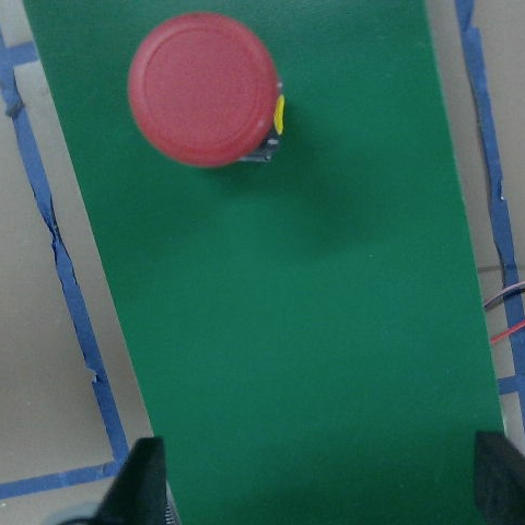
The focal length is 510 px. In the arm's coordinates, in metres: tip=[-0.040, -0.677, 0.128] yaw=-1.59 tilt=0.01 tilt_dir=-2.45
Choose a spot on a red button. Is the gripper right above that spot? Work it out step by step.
Red button: pixel (202, 79)
Going straight down, the gripper lands at: (306, 381)
Offset right in the picture: about -0.031 m
Offset up in the picture: about 0.110 m
Picture right, in the arm's axes = (cos(yaw), sin(yaw)) = (cos(-1.59), sin(-1.59)) = (-0.019, -1.000)
Picture up, in the arm's axes = (-sin(yaw), cos(yaw)) = (1.000, -0.019)
Move = offset right * picture right + offset up * picture up = -0.031 * (-0.019, -1.000) + 0.110 * (1.000, -0.019) = (0.111, 0.029) m
Target = tip + move = (-0.040, -0.677) + (0.111, 0.029) = (0.071, -0.648) m
Length of the move = sqrt(0.111^2 + 0.029^2) = 0.115 m
Lined up (within 0.02 m)? 0.115 >= 0.02, so no
